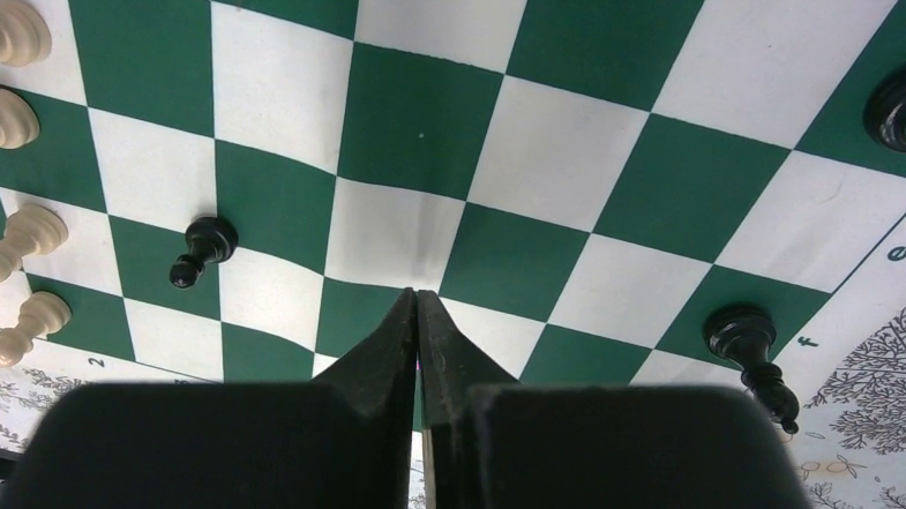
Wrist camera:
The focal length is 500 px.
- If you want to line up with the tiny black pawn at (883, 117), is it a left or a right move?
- Right, as far as I can tell.
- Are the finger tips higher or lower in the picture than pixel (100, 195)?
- The finger tips are lower in the picture.
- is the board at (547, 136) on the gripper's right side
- Yep.
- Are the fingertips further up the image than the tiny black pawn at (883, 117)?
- Nope.
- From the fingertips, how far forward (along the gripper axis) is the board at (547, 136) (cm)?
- Roughly 2.0 cm ahead of the tips.
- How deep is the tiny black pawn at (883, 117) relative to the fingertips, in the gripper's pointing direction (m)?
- 0.010 m ahead.
